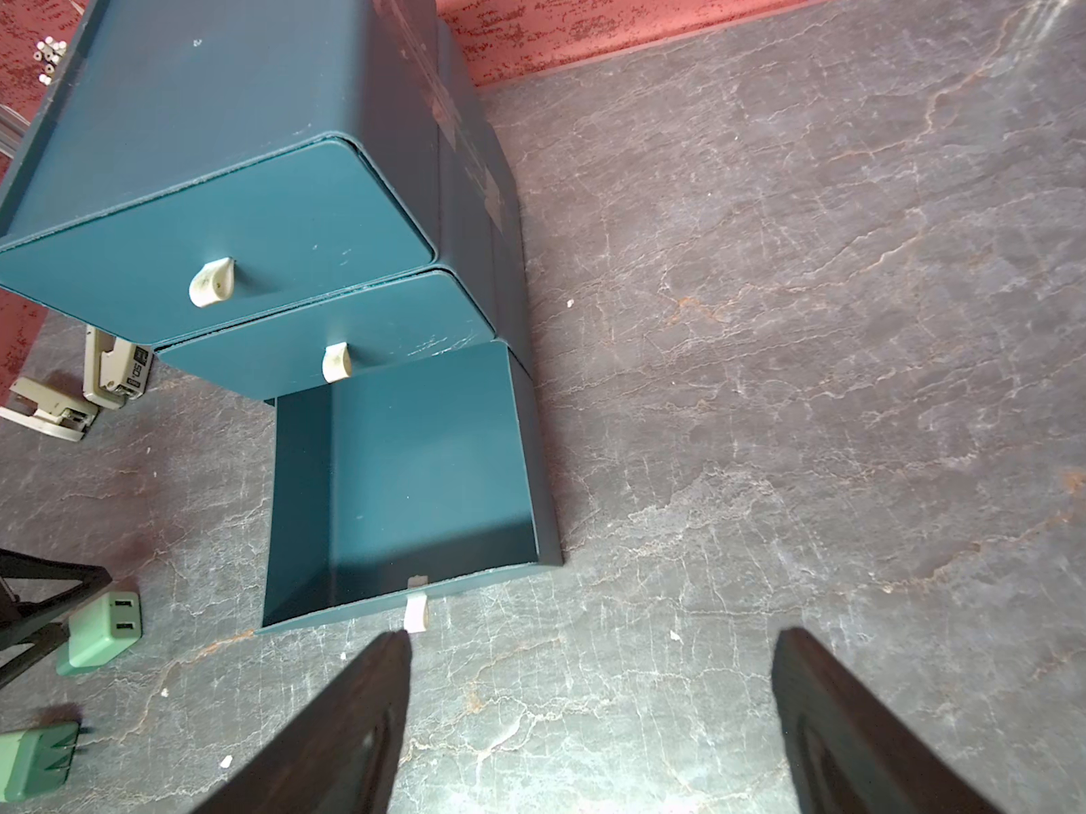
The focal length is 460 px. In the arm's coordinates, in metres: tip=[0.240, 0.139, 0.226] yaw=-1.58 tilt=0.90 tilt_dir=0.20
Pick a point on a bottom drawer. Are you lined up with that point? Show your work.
Bottom drawer: at (400, 478)
Where the gripper would land if lowered vertically: (671, 628)
Error right in the picture ≈ -0.207 m
Error up in the picture ≈ 0.098 m
Picture right, in the arm's axes = (cos(yaw), sin(yaw)) = (cos(-1.58), sin(-1.58)) = (-0.009, -1.000)
Picture up, in the arm's axes = (-sin(yaw), cos(yaw)) = (1.000, -0.009)
Move = error right × picture right + error up × picture up = -0.207 × (-0.009, -1.000) + 0.098 × (1.000, -0.009) = (0.100, 0.206) m
Goal = tip + move = (0.240, 0.139) + (0.100, 0.206) = (0.340, 0.345) m
Distance to move = √(0.100² + 0.206²) = 0.229 m
Lined up (within 0.02 m)? 0.229 ≥ 0.02, so no
